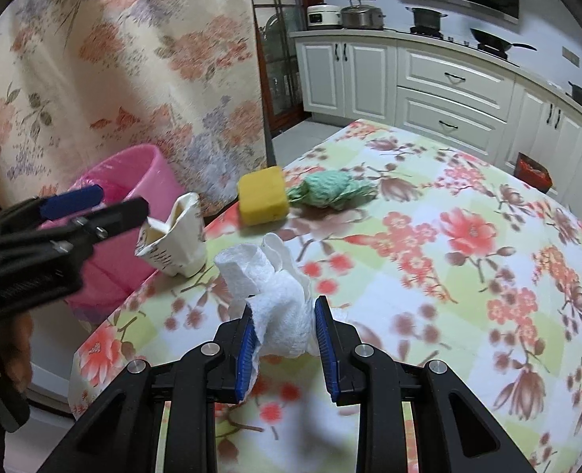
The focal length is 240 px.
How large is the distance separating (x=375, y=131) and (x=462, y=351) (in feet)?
1.189

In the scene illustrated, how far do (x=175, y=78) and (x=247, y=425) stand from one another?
52.4 centimetres

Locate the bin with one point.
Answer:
(154,188)

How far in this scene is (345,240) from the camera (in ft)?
0.751

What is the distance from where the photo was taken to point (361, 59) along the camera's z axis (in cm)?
123.3

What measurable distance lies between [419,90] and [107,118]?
1552 mm

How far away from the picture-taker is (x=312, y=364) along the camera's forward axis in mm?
156

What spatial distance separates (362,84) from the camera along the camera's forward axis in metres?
1.372

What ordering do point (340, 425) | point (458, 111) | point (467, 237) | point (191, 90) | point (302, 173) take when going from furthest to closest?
1. point (458, 111)
2. point (191, 90)
3. point (302, 173)
4. point (467, 237)
5. point (340, 425)

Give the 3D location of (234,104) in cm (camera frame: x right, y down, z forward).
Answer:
(-12.9, -30.6, 49.8)

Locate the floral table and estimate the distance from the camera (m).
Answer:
(443, 299), 0.171 m

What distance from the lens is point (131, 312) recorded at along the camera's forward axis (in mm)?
203

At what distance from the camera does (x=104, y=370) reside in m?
0.159

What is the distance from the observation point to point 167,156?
0.393 metres

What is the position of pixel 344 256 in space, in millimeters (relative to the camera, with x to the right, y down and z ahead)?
(48, 18, 217)

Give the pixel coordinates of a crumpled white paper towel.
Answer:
(275, 291)

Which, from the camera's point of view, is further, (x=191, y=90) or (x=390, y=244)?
(x=191, y=90)

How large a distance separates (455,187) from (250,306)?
0.298m

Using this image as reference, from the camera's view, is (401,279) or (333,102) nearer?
(401,279)

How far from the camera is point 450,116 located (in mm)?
1118
